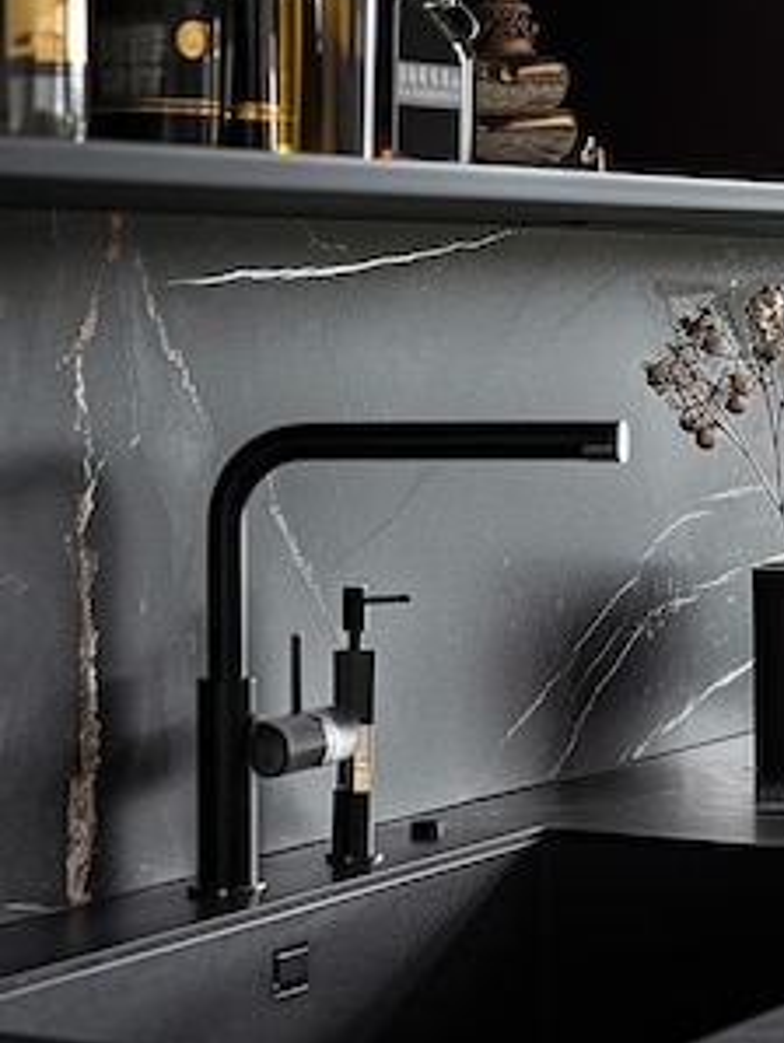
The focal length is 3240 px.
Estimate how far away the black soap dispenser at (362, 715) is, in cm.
238.5
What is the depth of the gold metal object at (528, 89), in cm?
250.6
